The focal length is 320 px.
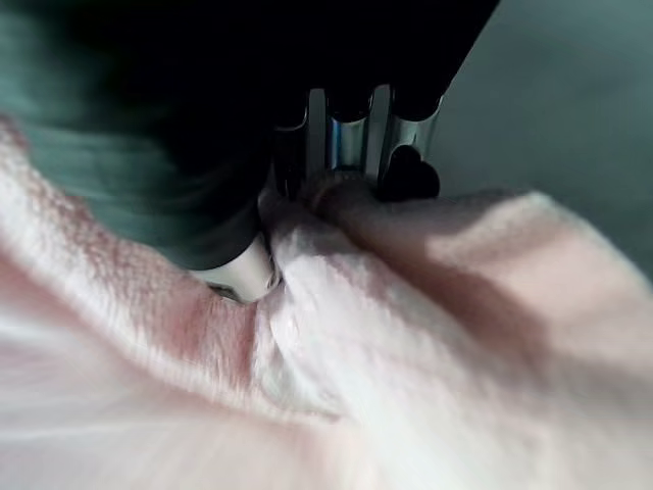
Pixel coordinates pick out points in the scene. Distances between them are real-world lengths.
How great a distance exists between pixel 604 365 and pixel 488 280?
0.106ft

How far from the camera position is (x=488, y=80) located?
173 millimetres

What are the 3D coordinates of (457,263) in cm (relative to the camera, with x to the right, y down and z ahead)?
(3.8, 0.1, 8.3)

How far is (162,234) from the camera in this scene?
7.1 centimetres

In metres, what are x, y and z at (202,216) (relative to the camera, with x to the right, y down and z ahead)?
(-0.024, -0.010, 0.071)

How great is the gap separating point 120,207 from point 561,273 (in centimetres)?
9.7

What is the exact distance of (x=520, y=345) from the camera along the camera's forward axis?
80 mm

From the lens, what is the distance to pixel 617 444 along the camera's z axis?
72 millimetres

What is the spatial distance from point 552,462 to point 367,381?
4.6 cm

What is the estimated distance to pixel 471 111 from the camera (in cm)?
17.6

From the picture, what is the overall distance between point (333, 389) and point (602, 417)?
6.5 centimetres

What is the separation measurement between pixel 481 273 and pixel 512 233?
1.2 centimetres

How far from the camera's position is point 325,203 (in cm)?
10.6

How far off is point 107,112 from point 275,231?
62 millimetres

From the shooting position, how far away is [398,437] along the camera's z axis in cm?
8.5

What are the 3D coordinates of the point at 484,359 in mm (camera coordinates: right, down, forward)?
(44, 25, 81)

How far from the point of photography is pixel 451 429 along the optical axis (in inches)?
3.40

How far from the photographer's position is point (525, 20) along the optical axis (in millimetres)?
165
